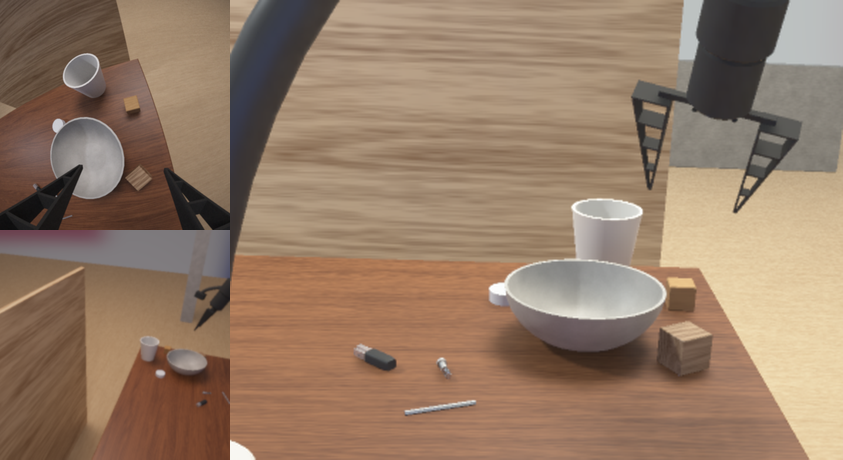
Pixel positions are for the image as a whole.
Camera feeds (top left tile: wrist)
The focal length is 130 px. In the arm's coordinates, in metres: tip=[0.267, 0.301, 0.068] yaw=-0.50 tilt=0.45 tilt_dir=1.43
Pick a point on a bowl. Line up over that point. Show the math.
Bowl: pixel (90, 153)
Where the gripper would land: (135, 156)
Error right in the picture: about -0.099 m
Error up in the picture: about 0.000 m
Picture right, in the arm's axes = (cos(yaw), sin(yaw)) = (cos(-0.50), sin(-0.50)) = (0.878, -0.479)
Picture up, in the arm's axes = (-sin(yaw), cos(yaw)) = (0.479, 0.878)
Move = error right * picture right + error up * picture up = -0.099 * (0.878, -0.479) + 0.000 * (0.479, 0.878) = (-0.087, 0.047) m
Target = tip + move = (0.267, 0.301) + (-0.087, 0.047) = (0.180, 0.348) m
Distance to move = sqrt((-0.087)^2 + 0.047^2) = 0.099 m
Lined up already (within 0.02 m)? 0.099 >= 0.02, so no
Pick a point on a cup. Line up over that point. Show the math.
Cup: pixel (83, 73)
Where the gripper would land: (135, 156)
Error right in the picture: about -0.123 m
Error up in the picture: about 0.180 m
Picture right, in the arm's axes = (cos(yaw), sin(yaw)) = (cos(-0.50), sin(-0.50)) = (0.878, -0.479)
Picture up, in the arm's axes = (-sin(yaw), cos(yaw)) = (0.479, 0.878)
Move = error right * picture right + error up * picture up = -0.123 * (0.878, -0.479) + 0.180 * (0.479, 0.878) = (-0.022, 0.217) m
Target = tip + move = (0.267, 0.301) + (-0.022, 0.217) = (0.245, 0.518) m
Distance to move = sqrt((-0.022)^2 + 0.217^2) = 0.218 m
Lined up already (within 0.02 m)? 0.218 >= 0.02, so no
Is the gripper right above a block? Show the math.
Block: pixel (138, 177)
Where the gripper would land: (135, 156)
Error right in the picture: about 0.010 m
Error up in the picture: about -0.035 m
Picture right, in the arm's axes = (cos(yaw), sin(yaw)) = (cos(-0.50), sin(-0.50)) = (0.878, -0.479)
Picture up, in the arm's axes = (-sin(yaw), cos(yaw)) = (0.479, 0.878)
Move = error right * picture right + error up * picture up = 0.010 * (0.878, -0.479) + (-0.035) * (0.479, 0.878) = (-0.008, -0.036) m
Target = tip + move = (0.267, 0.301) + (-0.008, -0.036) = (0.259, 0.265) m
Distance to move = sqrt((-0.008)^2 + (-0.036)^2) = 0.037 m
Lined up (within 0.02 m)? 0.037 >= 0.02, so no
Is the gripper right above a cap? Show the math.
Cap: pixel (58, 124)
Where the gripper would land: (135, 156)
Error right in the picture: about -0.190 m
Error up in the picture: about 0.059 m
Picture right, in the arm's axes = (cos(yaw), sin(yaw)) = (cos(-0.50), sin(-0.50)) = (0.878, -0.479)
Picture up, in the arm's axes = (-sin(yaw), cos(yaw)) = (0.479, 0.878)
Move = error right * picture right + error up * picture up = -0.190 * (0.878, -0.479) + 0.059 * (0.479, 0.878) = (-0.139, 0.143) m
Target = tip + move = (0.267, 0.301) + (-0.139, 0.143) = (0.128, 0.444) m
Distance to move = sqrt((-0.139)^2 + 0.143^2) = 0.199 m
Lined up (within 0.02 m)? 0.199 >= 0.02, so no
